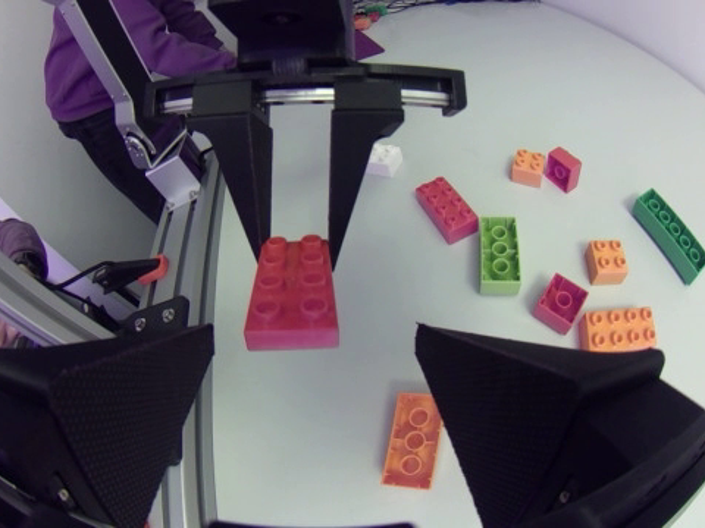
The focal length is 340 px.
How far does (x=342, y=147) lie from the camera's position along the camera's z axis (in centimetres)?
13.4

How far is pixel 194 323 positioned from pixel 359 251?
166 millimetres

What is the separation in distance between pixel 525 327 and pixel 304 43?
0.23 metres

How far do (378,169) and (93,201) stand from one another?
137.7 centimetres

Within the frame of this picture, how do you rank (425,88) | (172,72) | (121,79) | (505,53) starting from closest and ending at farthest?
(425,88)
(121,79)
(505,53)
(172,72)

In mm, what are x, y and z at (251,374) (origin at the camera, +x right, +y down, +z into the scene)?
(-84, 96, 267)

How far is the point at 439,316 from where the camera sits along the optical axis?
0.826 ft

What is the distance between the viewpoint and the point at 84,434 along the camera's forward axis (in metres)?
0.04

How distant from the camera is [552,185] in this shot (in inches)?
11.24

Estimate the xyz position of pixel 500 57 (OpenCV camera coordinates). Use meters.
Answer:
(0.264, -0.346, 0.455)

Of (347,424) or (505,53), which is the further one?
(505,53)

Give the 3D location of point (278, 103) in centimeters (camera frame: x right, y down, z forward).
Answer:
(-3.5, -7.8, 14.7)

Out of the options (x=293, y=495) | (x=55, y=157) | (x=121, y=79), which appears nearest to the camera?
(x=293, y=495)

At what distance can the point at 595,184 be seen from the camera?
269 millimetres

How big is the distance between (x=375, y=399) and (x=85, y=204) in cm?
145.2

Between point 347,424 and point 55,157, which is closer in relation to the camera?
point 347,424

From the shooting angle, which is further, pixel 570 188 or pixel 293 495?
pixel 570 188

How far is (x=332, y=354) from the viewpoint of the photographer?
0.26m

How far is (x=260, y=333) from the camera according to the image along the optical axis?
0.10m

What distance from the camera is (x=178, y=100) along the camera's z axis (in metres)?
0.14

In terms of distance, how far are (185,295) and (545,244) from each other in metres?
0.33

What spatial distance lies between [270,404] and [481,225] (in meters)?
0.22

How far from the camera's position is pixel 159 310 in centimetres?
27.7
